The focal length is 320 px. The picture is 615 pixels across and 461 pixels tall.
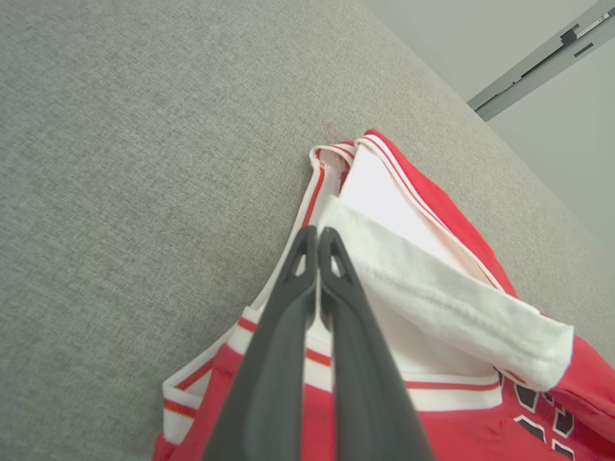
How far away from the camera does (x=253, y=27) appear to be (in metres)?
0.219

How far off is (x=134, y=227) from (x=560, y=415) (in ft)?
1.054

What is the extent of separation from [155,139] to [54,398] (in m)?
0.116

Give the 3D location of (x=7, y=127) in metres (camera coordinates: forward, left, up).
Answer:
(0.123, 0.125, 0.043)

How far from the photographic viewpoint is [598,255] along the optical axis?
0.440 meters

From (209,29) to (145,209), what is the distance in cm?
13.3

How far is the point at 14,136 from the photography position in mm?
124

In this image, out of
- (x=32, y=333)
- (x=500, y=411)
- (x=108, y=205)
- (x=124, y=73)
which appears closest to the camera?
(x=32, y=333)

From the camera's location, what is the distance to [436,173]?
0.266 m

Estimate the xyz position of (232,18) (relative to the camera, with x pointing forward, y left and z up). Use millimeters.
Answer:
(211, 52, 148)

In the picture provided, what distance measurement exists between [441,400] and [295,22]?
28.7 cm

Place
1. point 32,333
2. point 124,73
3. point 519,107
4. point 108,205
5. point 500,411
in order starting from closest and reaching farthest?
point 32,333
point 108,205
point 124,73
point 500,411
point 519,107

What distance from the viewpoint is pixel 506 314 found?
0.129 metres

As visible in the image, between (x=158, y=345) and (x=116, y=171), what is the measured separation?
79 millimetres

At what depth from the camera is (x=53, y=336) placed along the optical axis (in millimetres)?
115

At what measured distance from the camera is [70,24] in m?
0.151

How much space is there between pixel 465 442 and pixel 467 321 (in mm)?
96

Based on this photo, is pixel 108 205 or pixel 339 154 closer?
pixel 108 205

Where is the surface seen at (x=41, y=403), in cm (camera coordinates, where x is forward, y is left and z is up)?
(11.1, 9.7, -6.3)

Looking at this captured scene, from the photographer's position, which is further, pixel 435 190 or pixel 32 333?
pixel 435 190

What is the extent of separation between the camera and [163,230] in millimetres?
141

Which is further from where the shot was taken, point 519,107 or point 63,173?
point 519,107

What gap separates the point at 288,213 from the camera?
175mm
